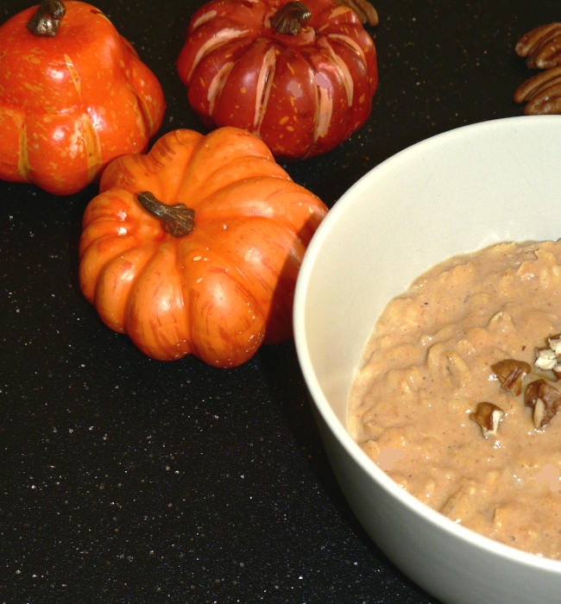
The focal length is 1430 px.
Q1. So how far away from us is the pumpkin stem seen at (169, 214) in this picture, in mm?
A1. 466mm

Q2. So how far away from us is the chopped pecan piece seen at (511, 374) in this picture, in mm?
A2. 427mm

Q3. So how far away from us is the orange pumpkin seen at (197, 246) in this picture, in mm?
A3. 469mm

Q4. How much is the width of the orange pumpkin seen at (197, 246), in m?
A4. 0.080m

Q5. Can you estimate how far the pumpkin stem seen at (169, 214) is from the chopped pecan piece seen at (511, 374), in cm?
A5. 12.2cm

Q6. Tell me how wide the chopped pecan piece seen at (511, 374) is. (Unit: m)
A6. 0.011m

